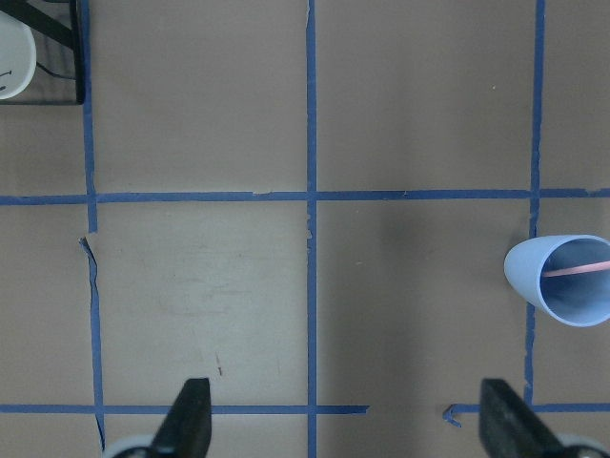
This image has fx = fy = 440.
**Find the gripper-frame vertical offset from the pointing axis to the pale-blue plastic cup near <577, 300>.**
Down by 3.7 cm.

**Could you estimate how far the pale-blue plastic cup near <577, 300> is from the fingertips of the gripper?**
Roughly 35.8 cm.

